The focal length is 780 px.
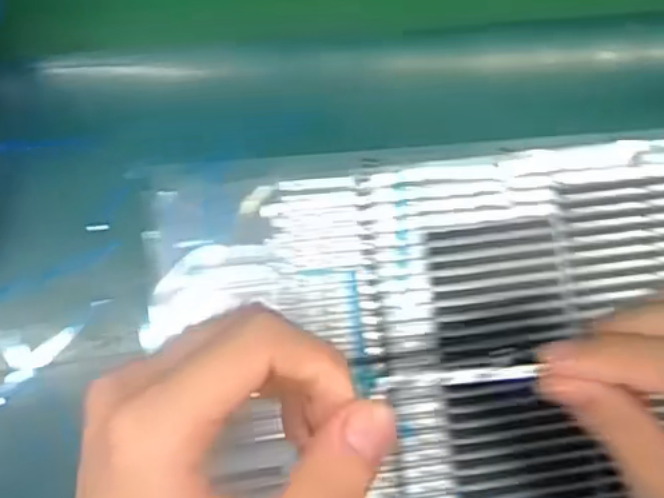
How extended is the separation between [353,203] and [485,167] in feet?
0.200

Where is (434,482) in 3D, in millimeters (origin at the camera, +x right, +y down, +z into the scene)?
(44, 99, 334)

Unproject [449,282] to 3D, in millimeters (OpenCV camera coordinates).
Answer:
(52, 14, 342)

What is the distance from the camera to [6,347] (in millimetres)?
320

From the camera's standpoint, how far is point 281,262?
33.1 cm

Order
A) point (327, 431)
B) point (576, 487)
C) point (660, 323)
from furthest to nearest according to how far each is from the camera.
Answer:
point (576, 487)
point (660, 323)
point (327, 431)

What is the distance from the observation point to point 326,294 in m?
0.335

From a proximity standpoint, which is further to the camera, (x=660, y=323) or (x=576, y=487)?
(x=576, y=487)

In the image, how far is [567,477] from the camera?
0.334m

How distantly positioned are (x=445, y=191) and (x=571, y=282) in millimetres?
69

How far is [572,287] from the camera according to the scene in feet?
1.139

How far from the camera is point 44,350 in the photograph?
323 mm

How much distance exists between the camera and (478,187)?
0.343 m

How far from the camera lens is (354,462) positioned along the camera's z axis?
0.221 m

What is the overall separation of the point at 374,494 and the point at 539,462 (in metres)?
0.071

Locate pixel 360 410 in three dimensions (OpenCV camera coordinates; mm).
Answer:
(8, 45, 222)

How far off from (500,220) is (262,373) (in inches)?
6.24

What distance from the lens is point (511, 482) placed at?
0.336 m

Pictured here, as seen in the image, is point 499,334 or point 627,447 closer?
point 627,447

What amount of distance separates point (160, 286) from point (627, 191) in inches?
8.34

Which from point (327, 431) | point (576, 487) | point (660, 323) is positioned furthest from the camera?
point (576, 487)

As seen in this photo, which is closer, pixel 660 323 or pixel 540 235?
pixel 660 323

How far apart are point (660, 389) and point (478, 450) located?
11.1 cm
